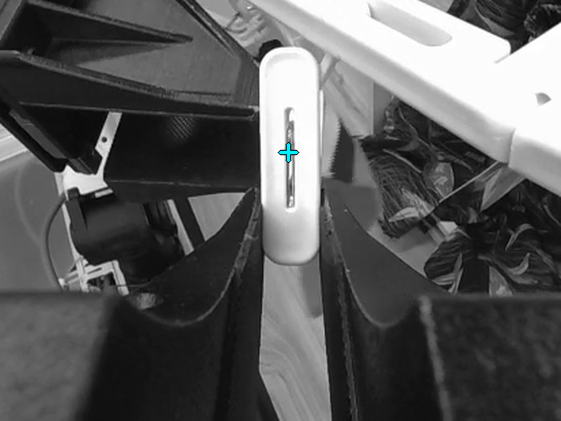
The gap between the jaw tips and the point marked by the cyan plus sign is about 0.029 m.
